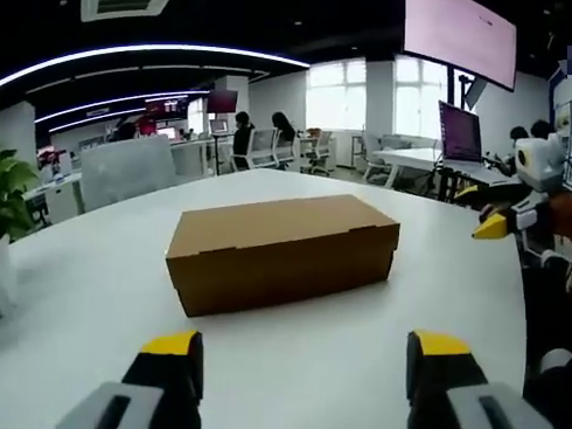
Input: What's the camera depth reading for the brown shoe box @ (280, 250)?
Output: 0.282 m
Input: Measure the spot at pixel (374, 60) to the brown shoe box @ (280, 250), straight line.
Output: 5.832 m
Input: Depth check: is the white table @ (294, 400) in front of the spot at pixel (204, 283) from the camera's point of view? Yes or no?
Output: yes
Input: Along the viewing direction, how far away is the spot at pixel (506, 189)?
Output: 0.272 m
Input: Estimate how far the spot at pixel (327, 45) lies from the white table @ (294, 400) in the physical scene.
Output: 5.590 m
Input: How far off is the spot at pixel (204, 283) from the spot at pixel (284, 293)?
Output: 0.103 m
Input: What's the camera depth reading for the spot at pixel (374, 60)?
Output: 4.499 m
